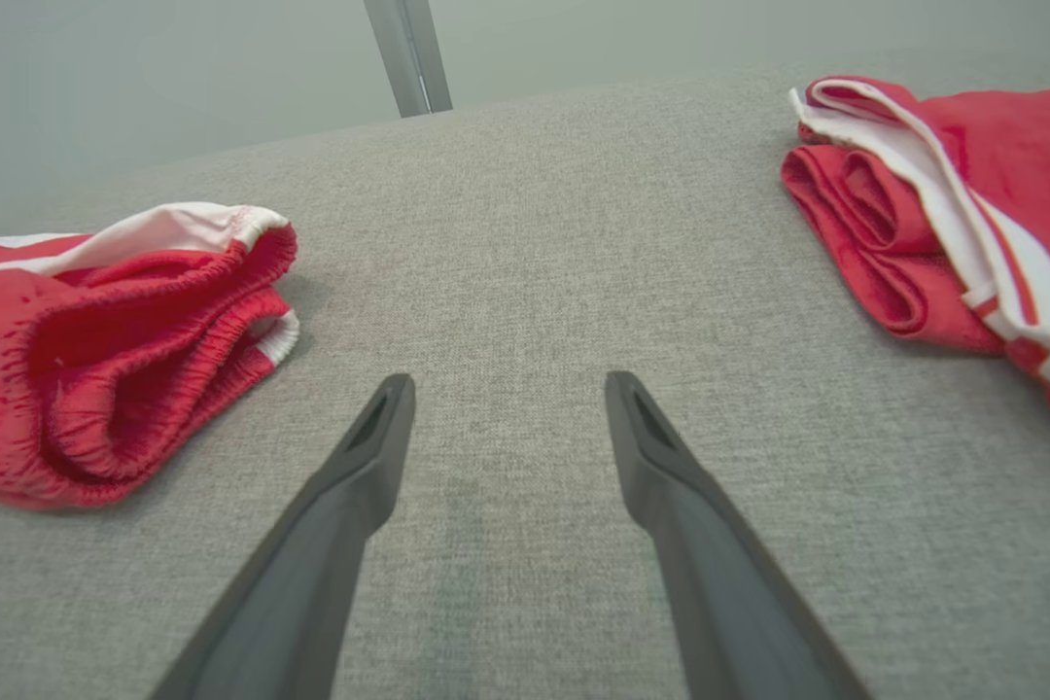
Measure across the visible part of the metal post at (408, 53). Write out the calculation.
Real size ≈ 7.0 cm
Edge pixels: (382, 60), (438, 47)
Size in pixels = sqrt((438 - 382)^2 + (60 - 47)^2) = 57 px
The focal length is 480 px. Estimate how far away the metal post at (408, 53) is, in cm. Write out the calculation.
Depth = focal length * real size / size in pixels = 480 * 7.0 / 57 = 58.9 cm
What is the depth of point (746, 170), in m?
0.203
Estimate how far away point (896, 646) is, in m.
0.094
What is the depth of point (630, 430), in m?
0.090
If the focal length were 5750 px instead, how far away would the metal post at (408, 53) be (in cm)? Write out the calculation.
Depth = focal length * real size / size in pixels = 5750 * 7.0 / 57 = 706.1 cm
